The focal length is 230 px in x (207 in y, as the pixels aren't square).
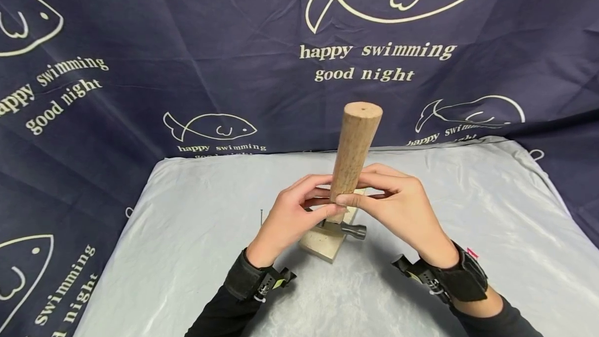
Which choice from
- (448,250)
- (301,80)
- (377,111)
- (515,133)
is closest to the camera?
(377,111)

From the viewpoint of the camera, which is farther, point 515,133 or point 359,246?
point 515,133

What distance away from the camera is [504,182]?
566 mm

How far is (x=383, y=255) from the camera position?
1.578ft

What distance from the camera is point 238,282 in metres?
0.31

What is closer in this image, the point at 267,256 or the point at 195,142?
the point at 267,256

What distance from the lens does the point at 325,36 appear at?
389mm

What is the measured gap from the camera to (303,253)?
19.70 inches

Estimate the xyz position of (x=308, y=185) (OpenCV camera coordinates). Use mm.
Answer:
(13, 27, 331)

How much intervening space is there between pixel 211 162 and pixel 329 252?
1.465 ft

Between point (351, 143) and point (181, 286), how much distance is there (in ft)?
1.57

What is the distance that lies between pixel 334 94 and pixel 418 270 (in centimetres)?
37.7

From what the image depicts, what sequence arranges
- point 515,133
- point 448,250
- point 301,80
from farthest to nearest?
1. point 515,133
2. point 301,80
3. point 448,250

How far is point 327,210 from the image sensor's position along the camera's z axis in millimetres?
343

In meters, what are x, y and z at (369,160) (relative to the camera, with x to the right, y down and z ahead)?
(0.197, -0.026, 0.645)

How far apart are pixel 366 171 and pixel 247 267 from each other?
0.22 meters

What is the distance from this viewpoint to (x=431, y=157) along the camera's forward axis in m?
0.64

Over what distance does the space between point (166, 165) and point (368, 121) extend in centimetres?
67.3

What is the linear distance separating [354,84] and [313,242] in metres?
0.36

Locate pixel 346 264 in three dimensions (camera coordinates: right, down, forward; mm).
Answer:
(97, 219, 481)

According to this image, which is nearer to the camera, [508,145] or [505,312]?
[505,312]

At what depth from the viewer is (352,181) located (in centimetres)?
29.3

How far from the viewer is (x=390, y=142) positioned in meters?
0.59
